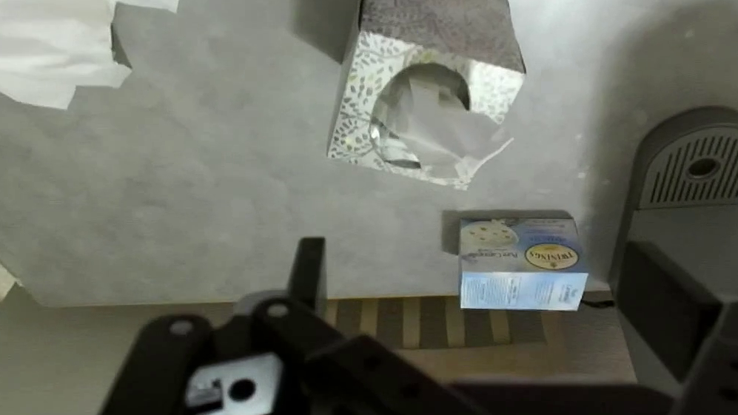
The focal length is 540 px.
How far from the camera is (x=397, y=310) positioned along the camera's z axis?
2.526ft

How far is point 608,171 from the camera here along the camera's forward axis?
1.820 feet

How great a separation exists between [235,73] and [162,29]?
7.4 cm

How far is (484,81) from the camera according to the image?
35.2 centimetres

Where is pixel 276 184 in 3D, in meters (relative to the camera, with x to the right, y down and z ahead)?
(-0.105, -0.026, 0.618)

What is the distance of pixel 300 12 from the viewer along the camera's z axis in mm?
469

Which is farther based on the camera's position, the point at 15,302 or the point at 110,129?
the point at 15,302

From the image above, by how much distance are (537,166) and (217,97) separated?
0.33 meters

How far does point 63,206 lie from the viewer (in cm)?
68.6

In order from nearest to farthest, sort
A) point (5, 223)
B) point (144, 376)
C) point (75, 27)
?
point (144, 376) → point (75, 27) → point (5, 223)

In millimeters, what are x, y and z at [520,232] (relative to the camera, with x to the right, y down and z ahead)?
(167, 28, 594)

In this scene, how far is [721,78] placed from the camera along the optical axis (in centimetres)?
47.2

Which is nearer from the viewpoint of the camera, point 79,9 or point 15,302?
point 79,9

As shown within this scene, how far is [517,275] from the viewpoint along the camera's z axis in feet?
1.84

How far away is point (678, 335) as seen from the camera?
0.13m

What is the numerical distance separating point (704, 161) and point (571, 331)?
0.920ft

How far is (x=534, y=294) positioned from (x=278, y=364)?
0.51 m

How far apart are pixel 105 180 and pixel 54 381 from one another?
0.43 metres

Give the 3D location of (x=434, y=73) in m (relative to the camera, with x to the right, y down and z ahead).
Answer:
(0.043, -0.087, 0.351)

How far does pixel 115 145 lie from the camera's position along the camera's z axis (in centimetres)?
60.2

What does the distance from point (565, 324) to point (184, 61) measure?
550 mm

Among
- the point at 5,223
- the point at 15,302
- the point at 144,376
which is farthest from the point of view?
the point at 15,302

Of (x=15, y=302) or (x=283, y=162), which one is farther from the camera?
(x=15, y=302)
